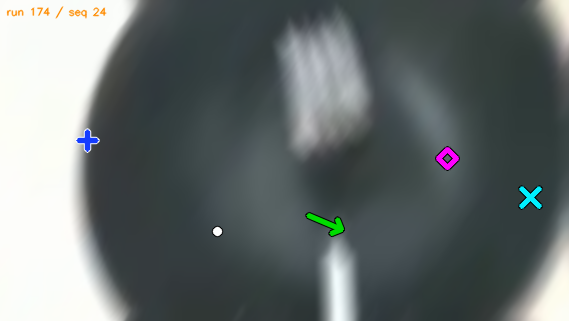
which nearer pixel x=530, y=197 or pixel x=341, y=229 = pixel x=530, y=197
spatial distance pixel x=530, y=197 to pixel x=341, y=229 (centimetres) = 6.9
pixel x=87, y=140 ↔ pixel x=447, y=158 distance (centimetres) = 12.4
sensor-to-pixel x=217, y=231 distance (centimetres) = 23.6
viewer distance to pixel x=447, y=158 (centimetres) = 22.6
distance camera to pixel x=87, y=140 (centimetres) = 21.2
